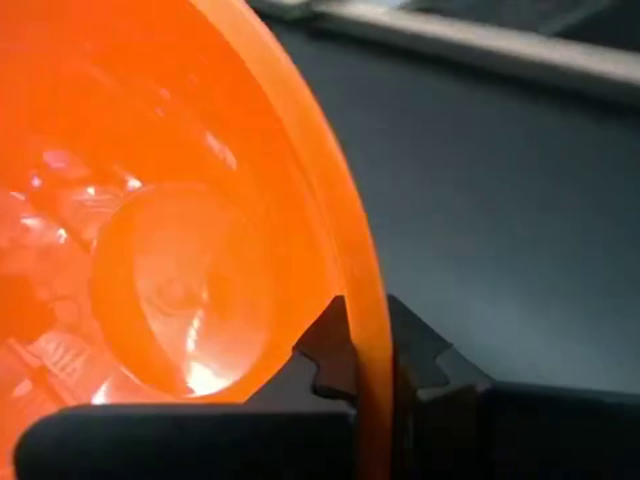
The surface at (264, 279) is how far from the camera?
13.4 centimetres.
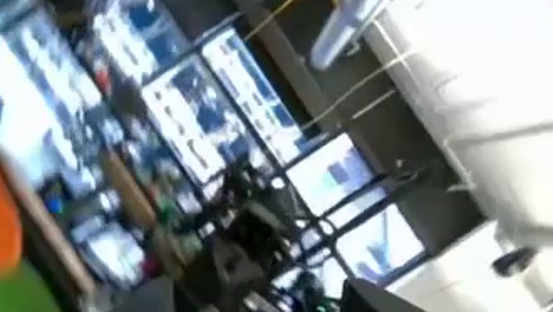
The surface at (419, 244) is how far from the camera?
481.2 centimetres.
